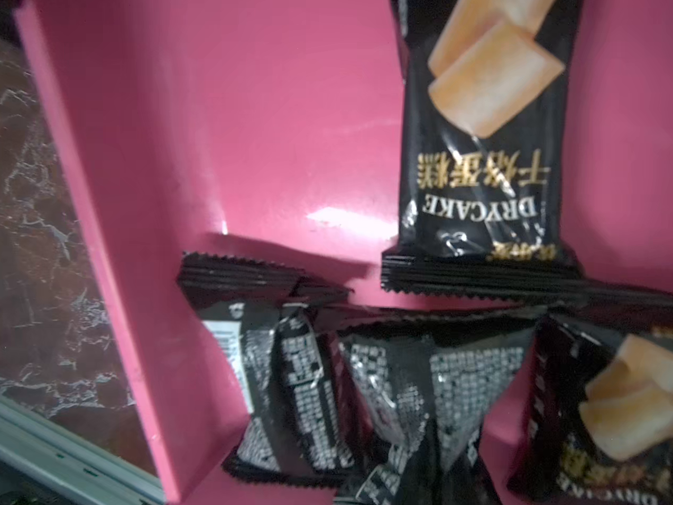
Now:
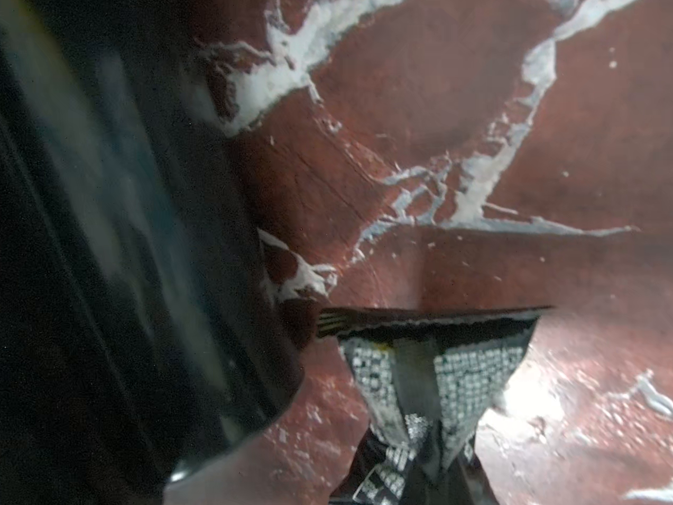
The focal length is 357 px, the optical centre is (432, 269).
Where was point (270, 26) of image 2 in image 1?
out of view
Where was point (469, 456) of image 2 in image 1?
on the gripper
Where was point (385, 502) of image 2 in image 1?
on the gripper
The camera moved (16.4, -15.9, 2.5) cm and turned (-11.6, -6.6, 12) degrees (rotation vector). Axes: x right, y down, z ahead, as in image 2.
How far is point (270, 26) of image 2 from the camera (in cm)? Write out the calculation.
In image 1: out of view, so can't triangulate
Depth ≈ 12.0 cm
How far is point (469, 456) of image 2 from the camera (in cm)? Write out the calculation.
In image 1: it moves with the camera, so can't triangulate
Depth ≈ 9.2 cm
